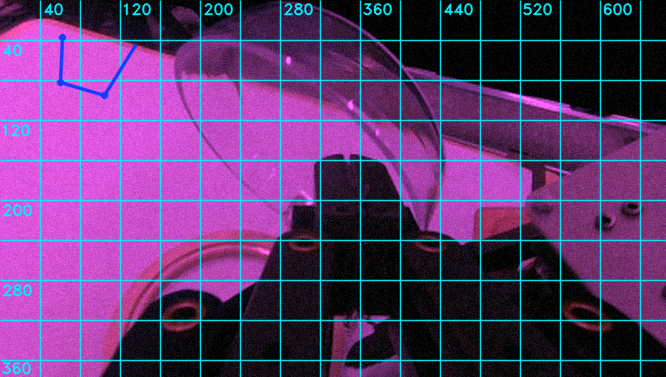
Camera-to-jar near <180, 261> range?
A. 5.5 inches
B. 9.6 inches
A.

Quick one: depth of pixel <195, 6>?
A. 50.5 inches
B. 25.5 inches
A.

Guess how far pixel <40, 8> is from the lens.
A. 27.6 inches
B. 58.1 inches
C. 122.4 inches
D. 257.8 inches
B.

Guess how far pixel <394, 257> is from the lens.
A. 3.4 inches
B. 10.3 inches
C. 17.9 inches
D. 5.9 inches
A.

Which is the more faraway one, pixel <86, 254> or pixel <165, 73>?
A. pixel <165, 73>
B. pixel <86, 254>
A.

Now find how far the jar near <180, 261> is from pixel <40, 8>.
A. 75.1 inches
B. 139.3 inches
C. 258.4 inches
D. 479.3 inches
A.

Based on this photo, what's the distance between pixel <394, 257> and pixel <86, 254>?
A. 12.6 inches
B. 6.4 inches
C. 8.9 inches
C.

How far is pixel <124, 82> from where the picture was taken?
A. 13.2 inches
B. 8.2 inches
A.

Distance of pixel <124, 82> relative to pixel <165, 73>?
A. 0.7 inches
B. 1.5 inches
B.

